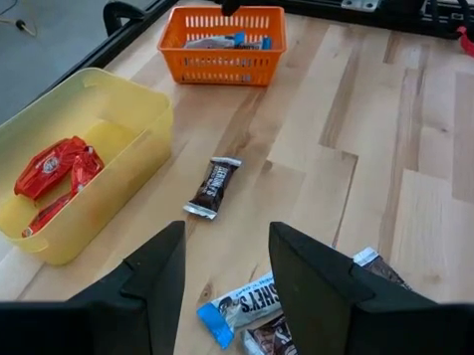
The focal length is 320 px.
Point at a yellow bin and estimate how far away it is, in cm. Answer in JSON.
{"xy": [100, 107], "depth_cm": 38.0}
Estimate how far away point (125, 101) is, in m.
0.354
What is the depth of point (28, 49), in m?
2.177
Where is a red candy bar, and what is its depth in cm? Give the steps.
Position in the image: (49, 166)
Endpoints: (21, 194), (78, 137)
Size in the image = √((78 − 21)² + (194 − 137)²) = 81 px
Actual size ≈ 8.2 cm
Depth = focal length × actual size / size in the image = 320 × 8.2 / 81 = 32.4 cm
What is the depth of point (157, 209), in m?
0.311
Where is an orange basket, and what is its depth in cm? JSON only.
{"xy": [241, 67], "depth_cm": 39.2}
